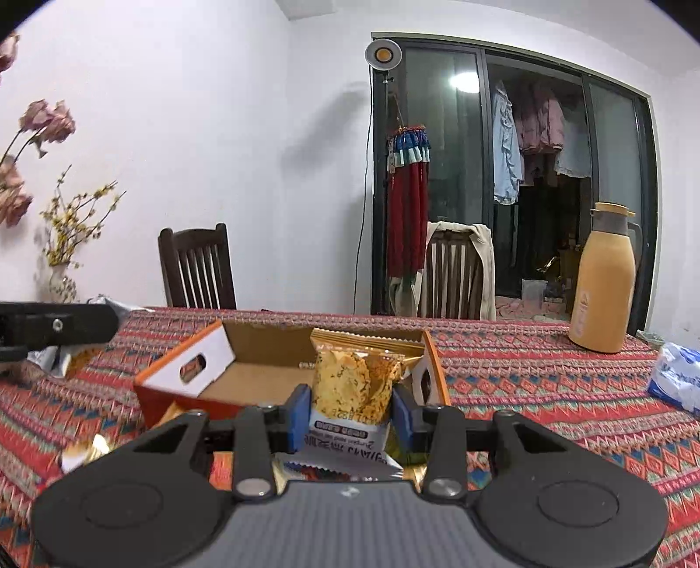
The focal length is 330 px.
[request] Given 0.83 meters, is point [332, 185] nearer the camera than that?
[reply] Nope
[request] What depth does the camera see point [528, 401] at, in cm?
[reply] 39.4 centimeters
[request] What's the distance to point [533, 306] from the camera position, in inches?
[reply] 129.6 inches
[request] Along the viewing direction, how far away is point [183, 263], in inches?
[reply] 40.0 inches
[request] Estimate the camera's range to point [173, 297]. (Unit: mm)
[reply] 980 millimeters
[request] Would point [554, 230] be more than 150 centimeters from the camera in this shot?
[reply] Yep
